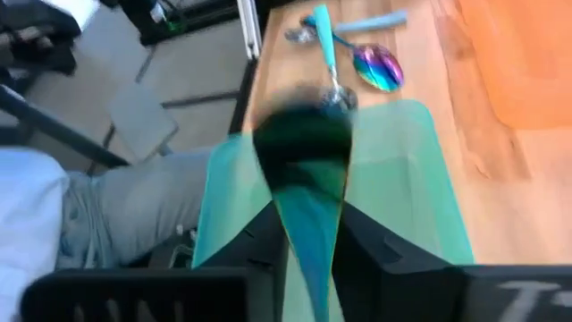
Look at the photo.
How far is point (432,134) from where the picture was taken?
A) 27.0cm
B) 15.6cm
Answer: A
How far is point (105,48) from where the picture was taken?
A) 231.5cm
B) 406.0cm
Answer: A
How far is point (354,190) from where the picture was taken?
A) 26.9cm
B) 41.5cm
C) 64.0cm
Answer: A
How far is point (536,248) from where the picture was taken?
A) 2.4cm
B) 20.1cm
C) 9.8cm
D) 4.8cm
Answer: B
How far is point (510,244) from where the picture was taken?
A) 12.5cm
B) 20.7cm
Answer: B
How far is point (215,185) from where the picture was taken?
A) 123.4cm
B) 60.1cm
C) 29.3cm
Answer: C
